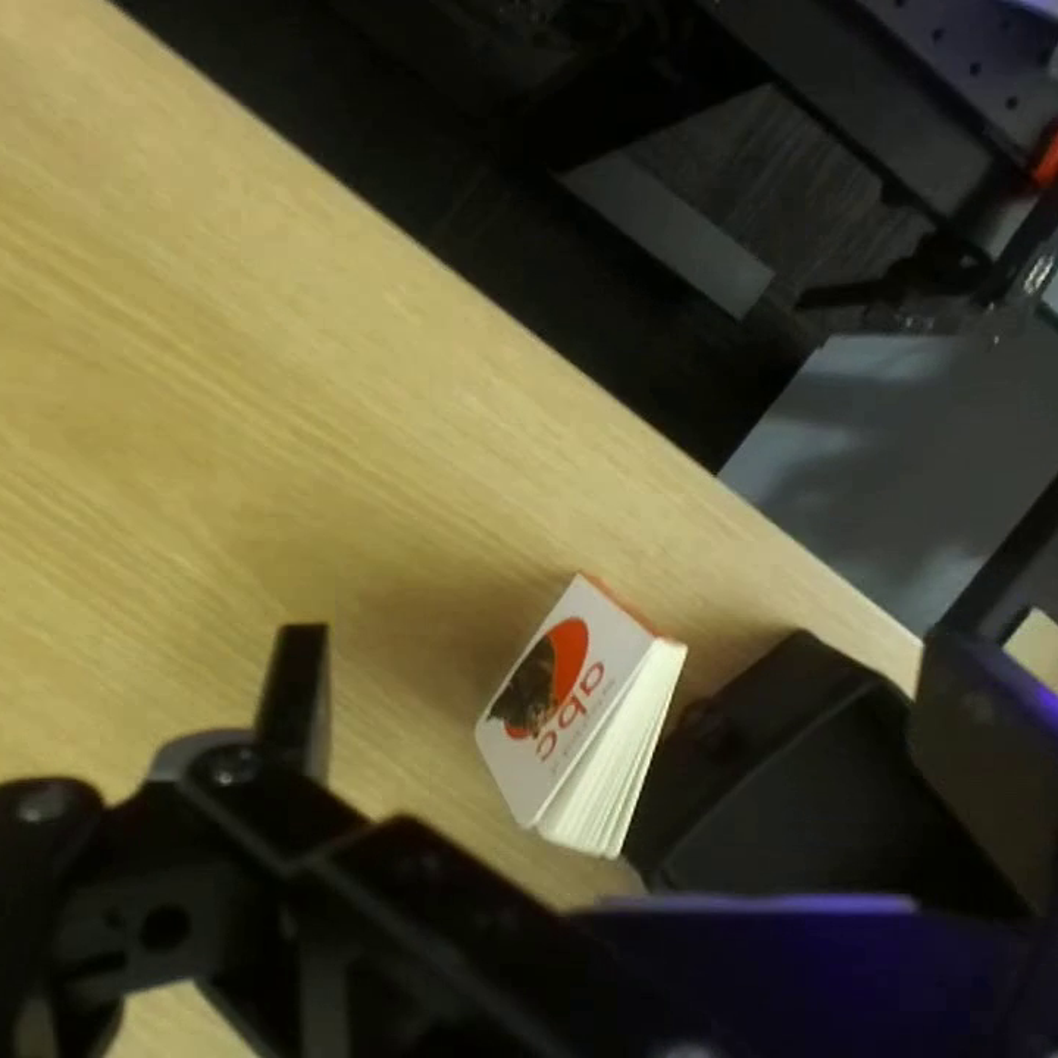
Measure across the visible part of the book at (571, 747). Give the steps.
Real size ≈ 9.1 cm
Edge pixels: (524, 827), (645, 624)
Size in pixels = √((645 − 524)² + (827 − 624)²) = 236 px
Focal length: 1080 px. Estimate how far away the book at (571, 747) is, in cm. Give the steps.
Distance = focal length × real size ÷ size in pixels = 1080 × 9.1 ÷ 236 = 41.6 cm
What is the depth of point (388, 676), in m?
0.495
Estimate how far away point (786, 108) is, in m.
1.307
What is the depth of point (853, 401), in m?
1.183
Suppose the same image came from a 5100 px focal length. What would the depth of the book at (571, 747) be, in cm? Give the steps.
Distance = focal length × real size ÷ size in pixels = 5100 × 9.1 ÷ 236 = 196.7 cm
